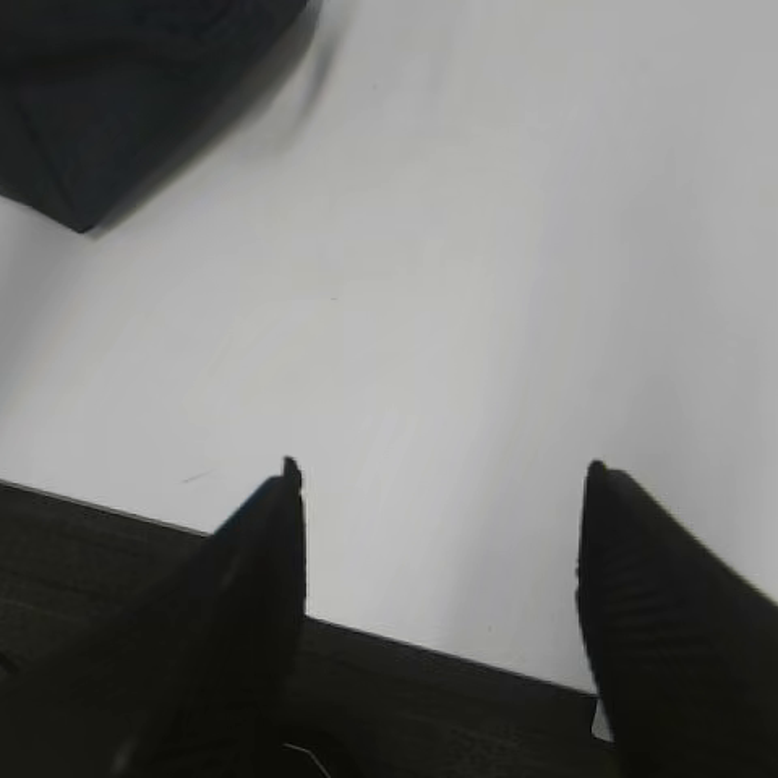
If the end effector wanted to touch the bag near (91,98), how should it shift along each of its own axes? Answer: Left by 163 mm, then up by 28 mm, then forward by 308 mm
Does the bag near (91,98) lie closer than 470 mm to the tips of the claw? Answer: Yes
